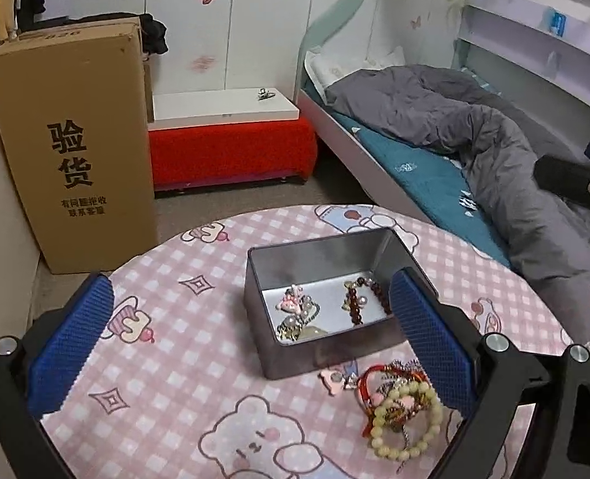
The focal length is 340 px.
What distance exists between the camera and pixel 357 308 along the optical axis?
330 mm

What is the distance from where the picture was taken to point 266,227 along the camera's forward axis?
0.400 metres

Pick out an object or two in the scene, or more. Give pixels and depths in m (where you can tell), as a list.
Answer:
- grey metal tin (308, 353): 0.246 m
- pink charm (292, 303): 0.322 m
- red bench (231, 153): 1.402 m
- dark red bead bracelet (355, 305)
- grey duvet (472, 145): 1.123 m
- tall cardboard box (78, 145): 0.785 m

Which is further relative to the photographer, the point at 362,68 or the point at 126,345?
the point at 362,68

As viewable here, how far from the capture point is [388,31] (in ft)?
5.281

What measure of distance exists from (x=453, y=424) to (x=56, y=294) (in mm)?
1241

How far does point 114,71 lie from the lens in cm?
68.8

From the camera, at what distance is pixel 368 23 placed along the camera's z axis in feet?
5.057

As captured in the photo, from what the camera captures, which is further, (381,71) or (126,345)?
(381,71)

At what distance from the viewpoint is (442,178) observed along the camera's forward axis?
111.6cm

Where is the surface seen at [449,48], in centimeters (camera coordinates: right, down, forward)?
(106.4, -118.2, 182.7)

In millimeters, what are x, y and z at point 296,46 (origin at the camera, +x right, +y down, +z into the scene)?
(25, -950, 1508)

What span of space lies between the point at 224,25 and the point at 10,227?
123.6 cm

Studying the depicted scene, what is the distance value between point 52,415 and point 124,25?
93.5cm

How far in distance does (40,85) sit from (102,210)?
1.475 ft

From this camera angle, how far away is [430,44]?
175.2 centimetres

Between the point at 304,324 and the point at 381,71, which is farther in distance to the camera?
the point at 381,71

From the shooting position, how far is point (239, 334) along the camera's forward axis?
297 mm
